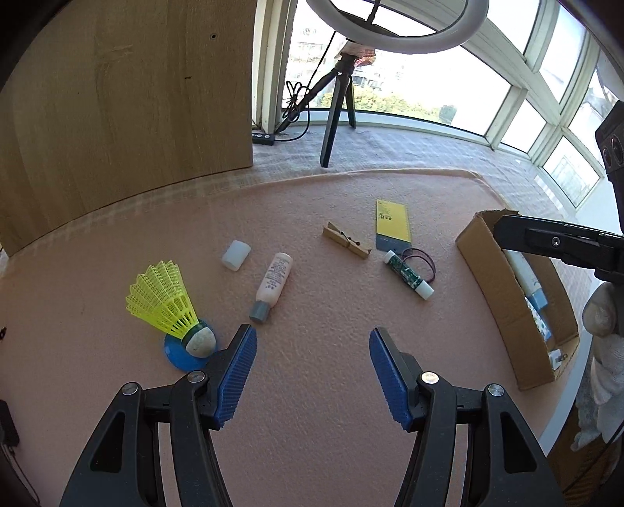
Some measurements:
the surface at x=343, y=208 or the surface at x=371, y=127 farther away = surface at x=371, y=127
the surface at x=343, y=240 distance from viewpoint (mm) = 272
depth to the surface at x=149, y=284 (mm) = 154
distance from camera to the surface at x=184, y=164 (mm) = 285
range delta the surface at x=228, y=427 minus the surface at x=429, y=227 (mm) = -167
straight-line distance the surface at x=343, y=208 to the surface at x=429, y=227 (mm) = 134
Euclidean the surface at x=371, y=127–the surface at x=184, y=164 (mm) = 427
